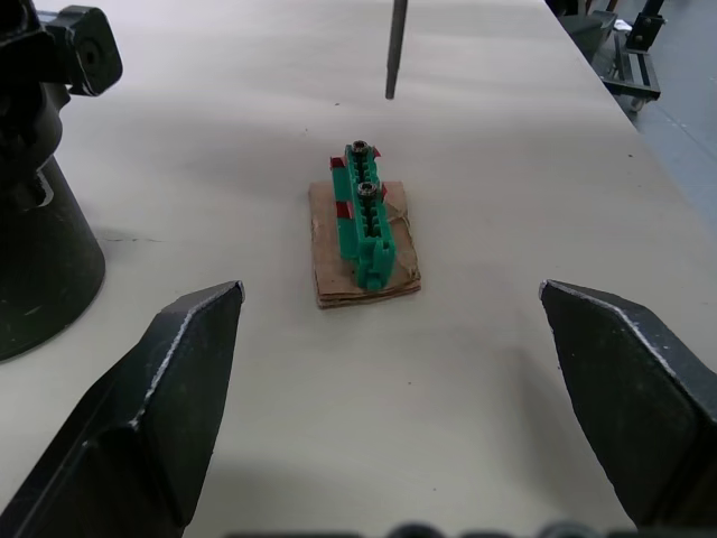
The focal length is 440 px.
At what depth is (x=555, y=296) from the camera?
3.70 inches

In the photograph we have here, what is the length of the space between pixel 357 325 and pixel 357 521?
44 millimetres

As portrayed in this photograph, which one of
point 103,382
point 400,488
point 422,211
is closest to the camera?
point 103,382

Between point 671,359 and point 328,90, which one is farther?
point 328,90

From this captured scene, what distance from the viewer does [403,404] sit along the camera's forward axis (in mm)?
95

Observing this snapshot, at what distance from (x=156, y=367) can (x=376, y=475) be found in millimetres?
47

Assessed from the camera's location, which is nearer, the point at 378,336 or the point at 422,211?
the point at 378,336

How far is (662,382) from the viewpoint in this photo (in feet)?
0.205

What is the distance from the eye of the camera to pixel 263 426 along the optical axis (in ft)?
0.297

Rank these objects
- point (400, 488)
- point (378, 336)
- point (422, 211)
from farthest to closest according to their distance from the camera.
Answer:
point (422, 211) → point (378, 336) → point (400, 488)

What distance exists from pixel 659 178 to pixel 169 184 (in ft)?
0.562

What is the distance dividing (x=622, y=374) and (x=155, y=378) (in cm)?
7.2

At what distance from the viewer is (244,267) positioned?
0.122 meters

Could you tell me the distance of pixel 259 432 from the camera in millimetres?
90

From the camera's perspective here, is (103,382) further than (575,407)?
No

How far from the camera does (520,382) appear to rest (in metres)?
0.099

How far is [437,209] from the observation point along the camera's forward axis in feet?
0.465

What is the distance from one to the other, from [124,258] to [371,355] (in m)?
0.074

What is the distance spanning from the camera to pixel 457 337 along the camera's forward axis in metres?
0.108

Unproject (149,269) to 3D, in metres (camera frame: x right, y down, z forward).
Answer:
(-0.057, 0.001, 0.120)

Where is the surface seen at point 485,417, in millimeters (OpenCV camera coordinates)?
(27, 32, 94)

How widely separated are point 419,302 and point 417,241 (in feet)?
0.077

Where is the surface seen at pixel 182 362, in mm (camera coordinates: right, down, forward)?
(-27, 15, 68)
